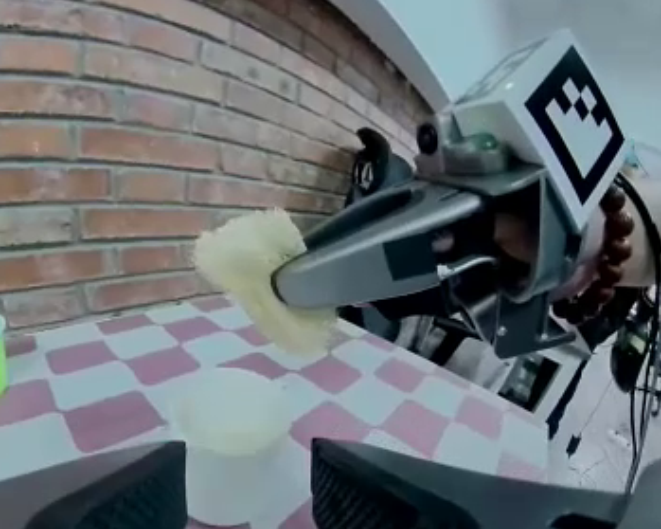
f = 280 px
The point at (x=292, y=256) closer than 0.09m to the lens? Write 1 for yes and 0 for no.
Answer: 0
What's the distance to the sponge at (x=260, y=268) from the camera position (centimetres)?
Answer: 14.6cm
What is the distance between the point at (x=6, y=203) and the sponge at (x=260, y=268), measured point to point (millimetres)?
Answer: 388mm
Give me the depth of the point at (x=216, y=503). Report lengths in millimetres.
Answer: 139mm
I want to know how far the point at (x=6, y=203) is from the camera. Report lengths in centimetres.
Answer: 22.3cm
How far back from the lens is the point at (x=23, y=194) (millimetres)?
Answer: 240mm
